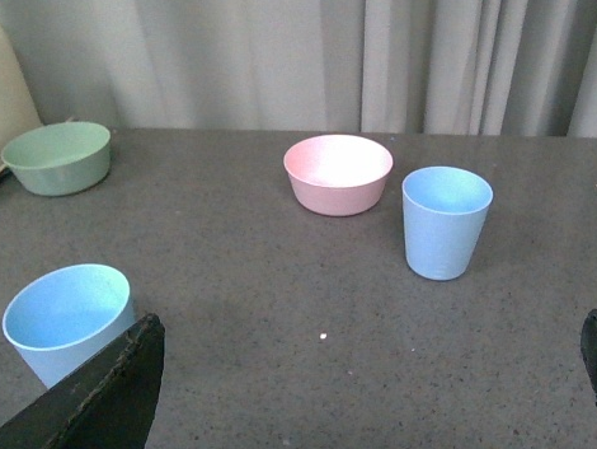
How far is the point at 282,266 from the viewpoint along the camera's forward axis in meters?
0.491

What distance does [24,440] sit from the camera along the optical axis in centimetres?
6.8

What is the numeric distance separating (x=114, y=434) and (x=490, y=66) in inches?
26.80

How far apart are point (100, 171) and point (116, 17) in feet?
0.707

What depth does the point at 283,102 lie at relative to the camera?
2.410 ft

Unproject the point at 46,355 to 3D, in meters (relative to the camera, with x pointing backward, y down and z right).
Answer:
(-0.322, 0.081, -0.155)

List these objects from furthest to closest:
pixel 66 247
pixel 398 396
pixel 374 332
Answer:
pixel 66 247 > pixel 374 332 > pixel 398 396

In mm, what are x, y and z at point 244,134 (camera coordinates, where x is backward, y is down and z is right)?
(-762, -135, -80)

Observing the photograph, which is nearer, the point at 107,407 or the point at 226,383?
the point at 107,407

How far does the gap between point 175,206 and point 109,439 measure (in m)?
0.523

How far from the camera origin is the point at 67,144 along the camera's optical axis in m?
0.687

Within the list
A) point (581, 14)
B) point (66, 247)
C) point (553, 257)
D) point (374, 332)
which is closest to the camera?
point (374, 332)

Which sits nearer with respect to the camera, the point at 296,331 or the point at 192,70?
the point at 296,331

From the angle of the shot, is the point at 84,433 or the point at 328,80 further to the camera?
the point at 328,80

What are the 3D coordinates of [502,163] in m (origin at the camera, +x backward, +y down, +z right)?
(-0.654, -0.081, 0.271)

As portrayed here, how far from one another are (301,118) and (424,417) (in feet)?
1.641

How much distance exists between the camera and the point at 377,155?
1.914ft

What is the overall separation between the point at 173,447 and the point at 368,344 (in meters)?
0.161

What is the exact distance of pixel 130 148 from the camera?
0.729m

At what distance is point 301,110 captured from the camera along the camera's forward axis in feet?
2.417

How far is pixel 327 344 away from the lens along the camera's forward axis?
40.6 cm

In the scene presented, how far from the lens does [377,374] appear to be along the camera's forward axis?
14.87 inches

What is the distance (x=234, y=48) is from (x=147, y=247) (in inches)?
13.08
